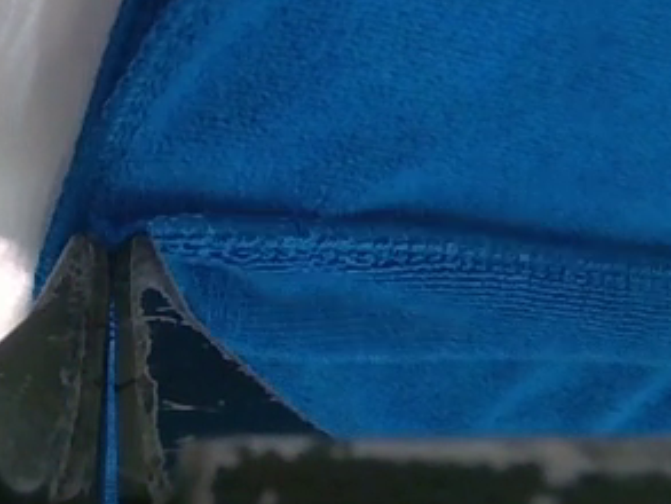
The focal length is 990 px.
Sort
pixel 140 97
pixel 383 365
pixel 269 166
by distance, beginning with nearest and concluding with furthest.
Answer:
pixel 140 97, pixel 269 166, pixel 383 365

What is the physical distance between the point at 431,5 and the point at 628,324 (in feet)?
0.309

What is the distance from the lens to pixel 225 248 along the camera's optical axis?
157 mm

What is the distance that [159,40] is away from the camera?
130 mm

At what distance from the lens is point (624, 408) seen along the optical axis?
244mm

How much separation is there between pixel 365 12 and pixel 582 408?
12.3 cm

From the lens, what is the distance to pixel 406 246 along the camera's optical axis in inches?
6.99

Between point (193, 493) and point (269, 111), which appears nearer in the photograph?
point (193, 493)

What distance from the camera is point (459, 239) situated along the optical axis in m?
0.187

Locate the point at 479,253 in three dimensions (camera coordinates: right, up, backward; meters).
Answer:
(0.025, 0.000, -0.189)

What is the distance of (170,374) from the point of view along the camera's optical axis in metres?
0.091

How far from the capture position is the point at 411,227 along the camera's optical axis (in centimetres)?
18.0

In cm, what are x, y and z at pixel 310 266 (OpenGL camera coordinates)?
(-0.5, -0.2, -17.0)

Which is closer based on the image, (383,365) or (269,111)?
(269,111)

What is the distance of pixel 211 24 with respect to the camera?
133 mm

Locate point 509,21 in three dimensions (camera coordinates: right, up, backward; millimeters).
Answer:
(27, 38, -166)

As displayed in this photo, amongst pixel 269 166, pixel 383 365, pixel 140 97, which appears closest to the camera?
pixel 140 97

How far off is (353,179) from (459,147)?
0.070ft

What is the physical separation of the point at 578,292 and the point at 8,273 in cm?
11.4

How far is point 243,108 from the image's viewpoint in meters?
0.147

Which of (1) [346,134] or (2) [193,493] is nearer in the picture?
(2) [193,493]

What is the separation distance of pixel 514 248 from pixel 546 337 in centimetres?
2.4
